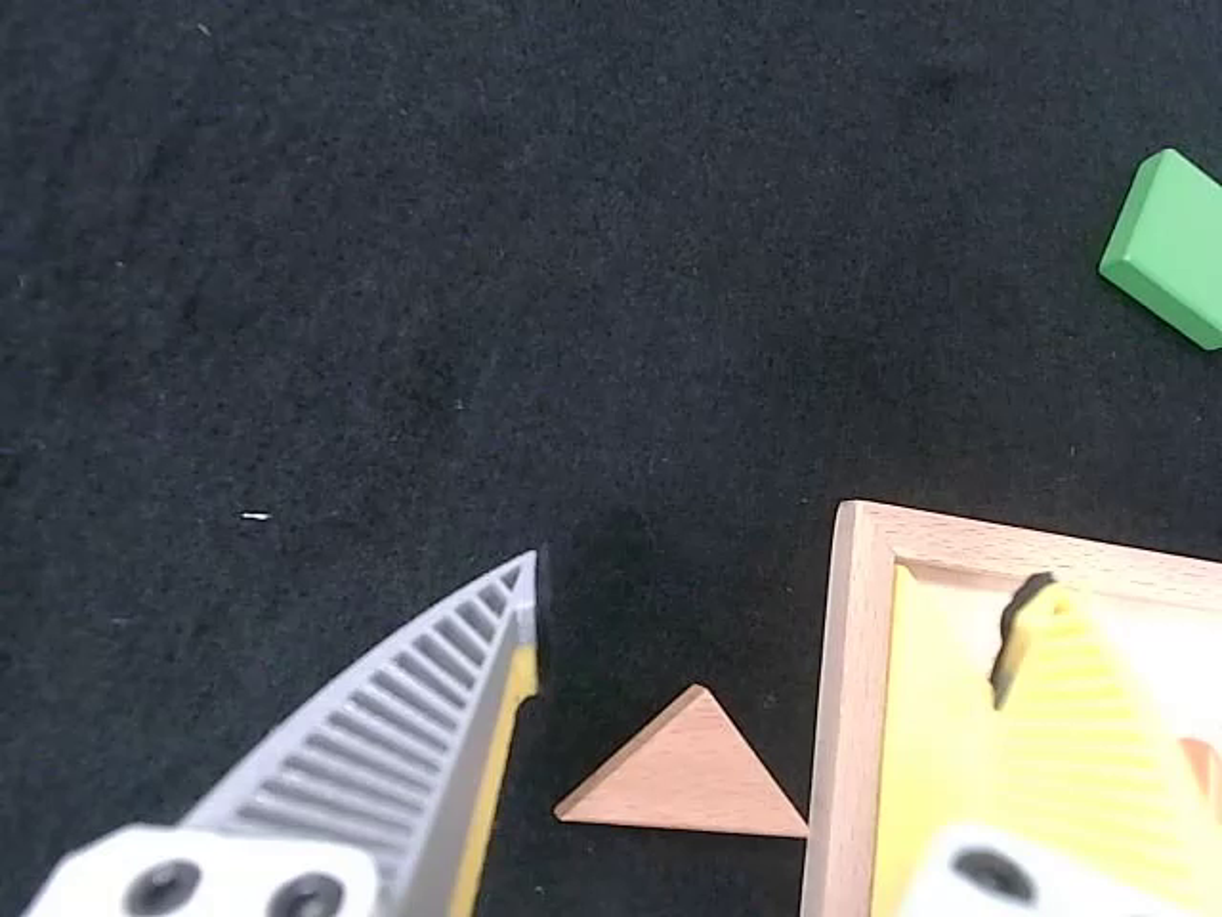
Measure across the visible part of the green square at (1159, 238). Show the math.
Physical size ≈ 3.9 cm
Edges: (1159, 151), (1159, 318)
Size in the image = 318 − 151 = 167 px
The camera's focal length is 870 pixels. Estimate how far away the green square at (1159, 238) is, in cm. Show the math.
Depth = focal length × physical size ÷ size in the image = 870 × 3.9 ÷ 167 = 20.3 cm
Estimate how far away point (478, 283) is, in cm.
16.8
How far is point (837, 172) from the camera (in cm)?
19.1
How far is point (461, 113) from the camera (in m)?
0.17
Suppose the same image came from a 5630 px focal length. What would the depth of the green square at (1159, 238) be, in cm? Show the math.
Depth = focal length × physical size ÷ size in the image = 5630 × 3.9 ÷ 167 = 131.5 cm
